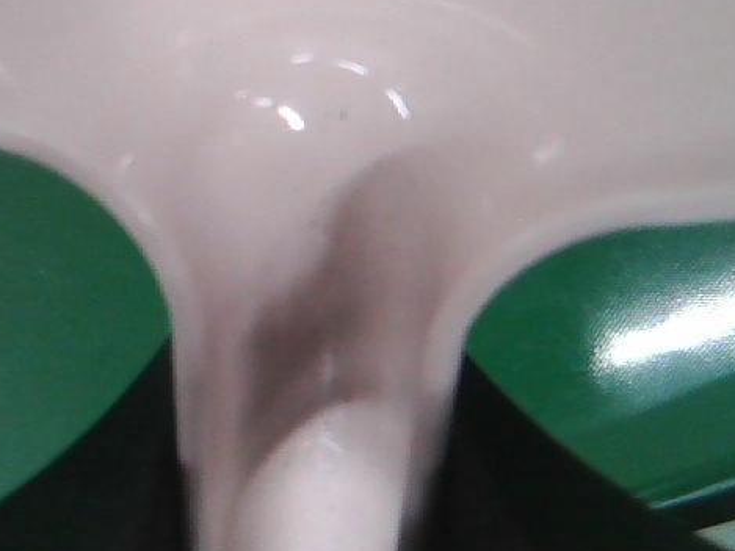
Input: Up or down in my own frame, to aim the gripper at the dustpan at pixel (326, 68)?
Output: up
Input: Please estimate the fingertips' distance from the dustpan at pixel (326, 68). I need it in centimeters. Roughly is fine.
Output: about 5 cm
